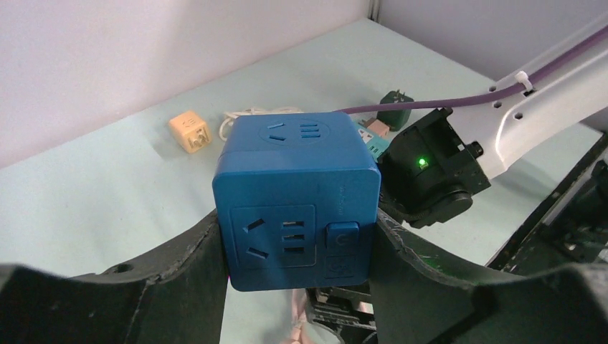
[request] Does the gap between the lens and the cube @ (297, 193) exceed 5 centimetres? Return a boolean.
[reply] True
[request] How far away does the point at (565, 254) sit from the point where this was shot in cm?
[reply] 47.9 centimetres
